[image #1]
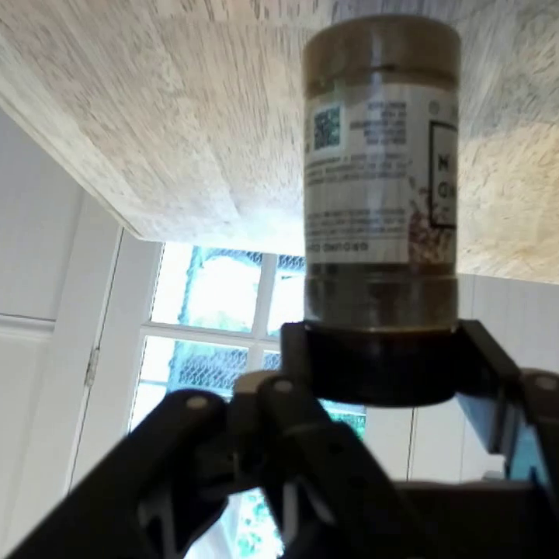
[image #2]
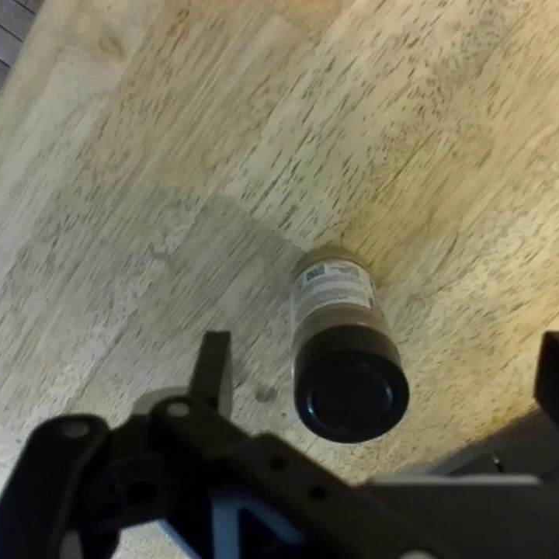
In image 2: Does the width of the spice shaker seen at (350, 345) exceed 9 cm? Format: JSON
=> {"answer": false}
